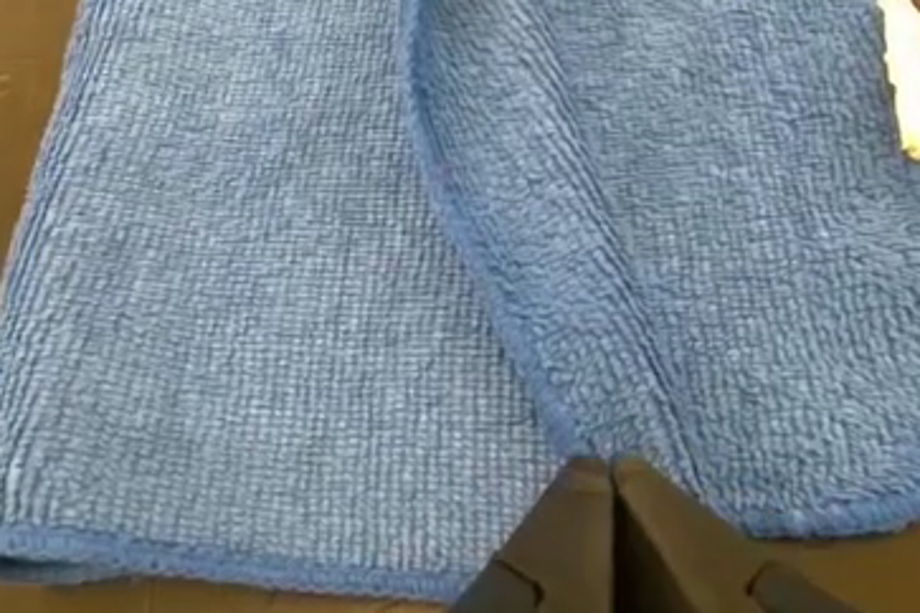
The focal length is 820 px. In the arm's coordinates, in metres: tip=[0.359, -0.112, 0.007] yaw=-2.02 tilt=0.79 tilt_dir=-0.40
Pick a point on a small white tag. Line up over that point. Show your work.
Small white tag: pixel (908, 74)
Going straight down, the gripper lands at: (607, 516)
Error right in the image ≈ 0.054 m
Error up in the image ≈ 0.074 m
Image right, in the arm's axes = (cos(yaw), sin(yaw)) = (cos(-2.02), sin(-2.02)) = (-0.434, -0.901)
Image up, in the arm's axes = (-sin(yaw), cos(yaw)) = (0.901, -0.434)
Move = error right × image right + error up × image up = 0.054 × (-0.434, -0.901) + 0.074 × (0.901, -0.434) = (0.043, -0.081) m
New position = tip + move = (0.359, -0.112) + (0.043, -0.081) = (0.402, -0.193) m
Distance to move = √(0.043² + (-0.081)²) = 0.092 m
Lined up to begin with (within 0.02 m)? 0.092 ≥ 0.02, so no
